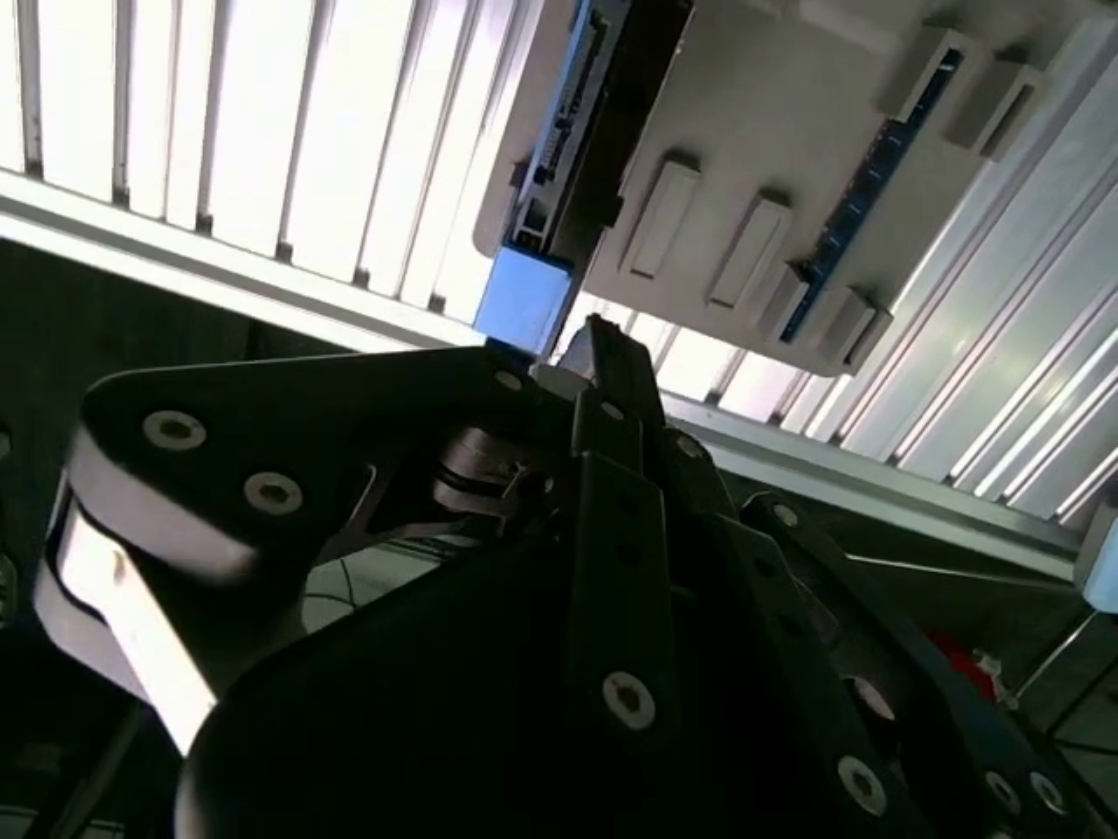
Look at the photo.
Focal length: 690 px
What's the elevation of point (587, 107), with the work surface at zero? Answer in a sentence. It's 15.3 centimeters up.
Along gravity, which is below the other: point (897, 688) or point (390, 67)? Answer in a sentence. It's point (390, 67).
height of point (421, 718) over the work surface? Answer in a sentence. It's 29.4 centimeters up.
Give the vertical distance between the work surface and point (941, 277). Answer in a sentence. It's 0.0 centimeters up.
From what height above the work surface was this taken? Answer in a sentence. It's 33.2 centimeters up.
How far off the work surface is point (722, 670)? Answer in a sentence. Its height is 27.8 centimeters.
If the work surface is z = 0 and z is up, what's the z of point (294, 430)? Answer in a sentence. It's 26.3 centimeters up.
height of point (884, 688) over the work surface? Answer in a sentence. Its height is 26.8 centimeters.
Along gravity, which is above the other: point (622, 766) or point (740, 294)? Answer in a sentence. Point (622, 766) is higher.
